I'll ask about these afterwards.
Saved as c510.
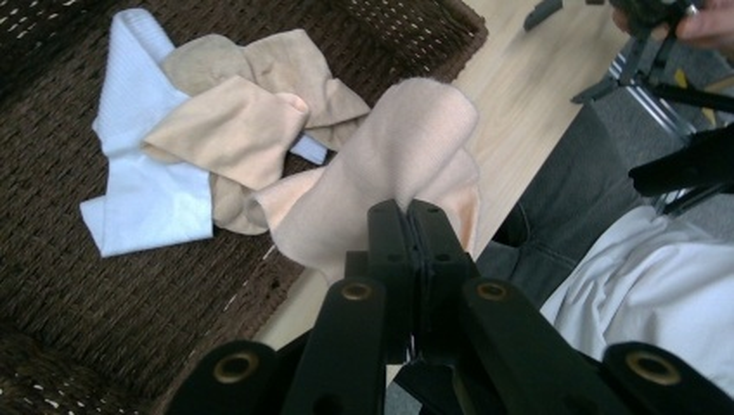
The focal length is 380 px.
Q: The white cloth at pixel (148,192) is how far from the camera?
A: 30 cm
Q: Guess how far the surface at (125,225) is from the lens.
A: 29 cm
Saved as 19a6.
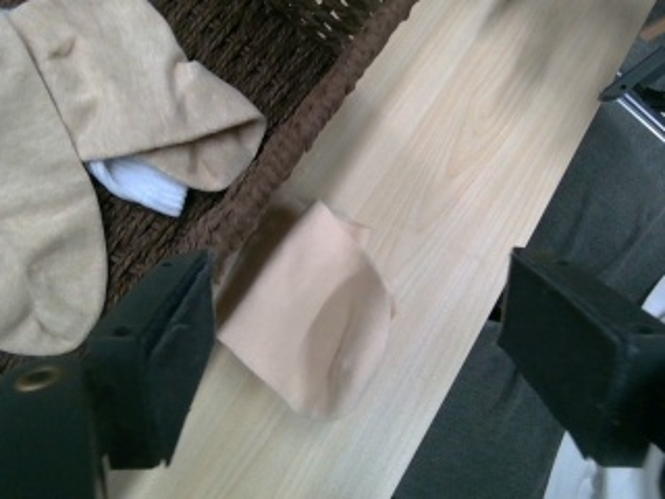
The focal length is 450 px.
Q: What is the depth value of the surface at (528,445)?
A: 36 cm
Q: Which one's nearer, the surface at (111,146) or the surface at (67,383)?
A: the surface at (67,383)
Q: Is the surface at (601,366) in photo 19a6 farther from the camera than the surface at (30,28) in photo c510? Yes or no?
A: no
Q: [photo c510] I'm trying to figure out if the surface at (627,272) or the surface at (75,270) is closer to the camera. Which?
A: the surface at (75,270)
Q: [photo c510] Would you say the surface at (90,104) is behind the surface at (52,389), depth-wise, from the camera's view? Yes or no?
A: yes
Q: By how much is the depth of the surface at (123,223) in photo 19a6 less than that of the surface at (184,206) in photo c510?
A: 8 cm
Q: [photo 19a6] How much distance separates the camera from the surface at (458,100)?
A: 30 cm
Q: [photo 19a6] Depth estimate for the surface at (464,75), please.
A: 31 cm
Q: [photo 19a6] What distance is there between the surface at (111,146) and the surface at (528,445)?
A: 36 cm
